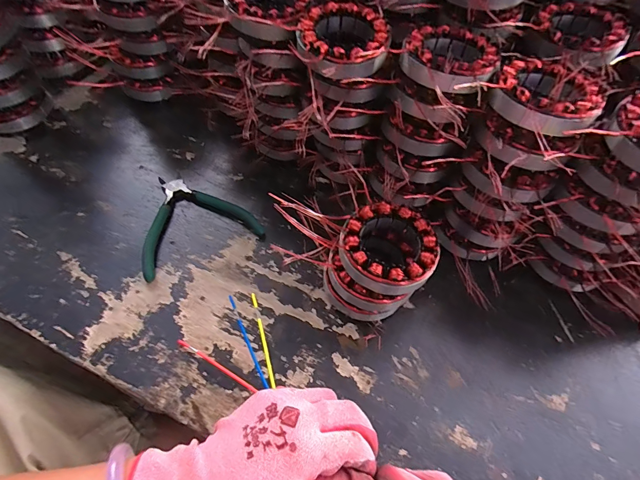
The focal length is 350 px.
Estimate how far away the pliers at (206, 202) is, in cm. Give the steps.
Edges: (145, 235), (265, 235)
Physical size parallel to the image plane ~ 14.5 cm
Size in the image = 265 - 145 = 120 px
Distance from the camera = focal length * physical size / size in the image = 350 * 14.5 / 120 = 42.3 cm
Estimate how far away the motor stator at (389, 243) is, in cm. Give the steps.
Edges: (338, 248), (440, 248)
Physical size parallel to the image plane ~ 9.4 cm
Size in the image = 440 - 338 = 102 px
Distance from the camera = focal length * physical size / size in the image = 350 * 9.4 / 102 = 32.3 cm
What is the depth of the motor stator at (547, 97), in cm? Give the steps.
Edges: (494, 76), (597, 117)
Physical size parallel to the image plane ~ 9.6 cm
Size in the image = sqrt((597 - 494)**2 + (117 - 76)**2) = 111 px
Distance from the camera = focal length * physical size / size in the image = 350 * 9.6 / 111 = 30.3 cm
